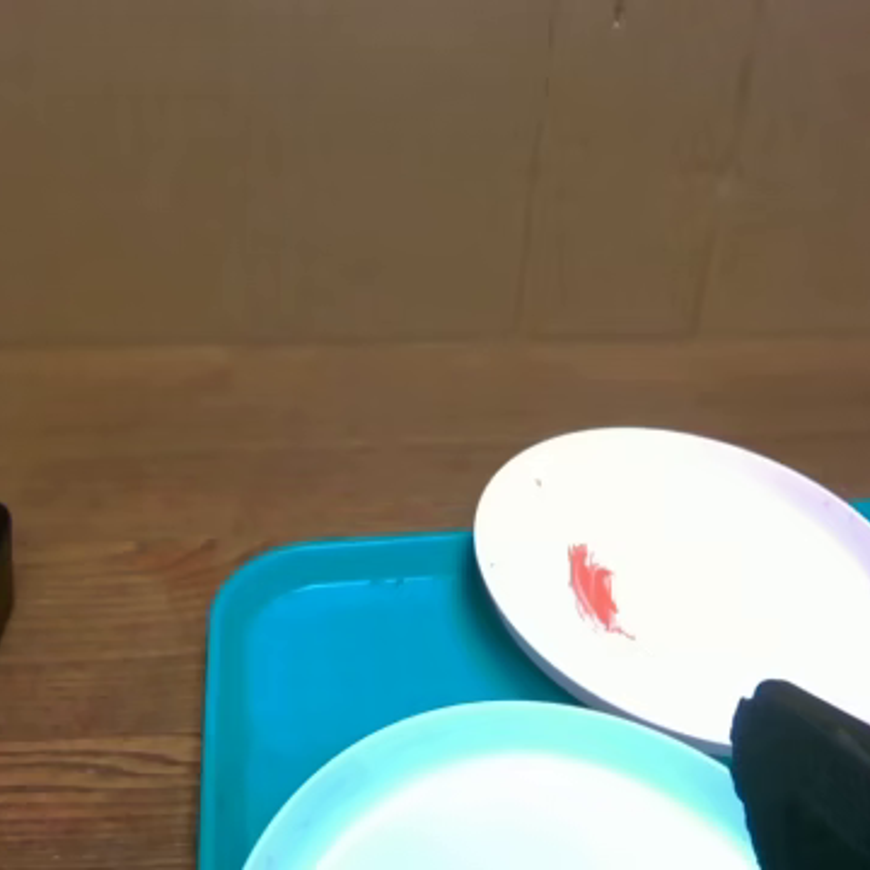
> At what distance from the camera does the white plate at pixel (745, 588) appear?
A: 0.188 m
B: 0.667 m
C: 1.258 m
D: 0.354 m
D
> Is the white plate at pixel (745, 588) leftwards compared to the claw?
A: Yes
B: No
B
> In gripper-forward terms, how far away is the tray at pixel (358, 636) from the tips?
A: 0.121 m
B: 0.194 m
B
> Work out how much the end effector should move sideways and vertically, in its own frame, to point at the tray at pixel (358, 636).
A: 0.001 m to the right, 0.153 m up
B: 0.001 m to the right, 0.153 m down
B
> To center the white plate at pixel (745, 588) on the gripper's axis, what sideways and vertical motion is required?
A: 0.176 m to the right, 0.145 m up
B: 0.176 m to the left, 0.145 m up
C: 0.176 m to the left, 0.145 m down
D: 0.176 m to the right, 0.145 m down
D
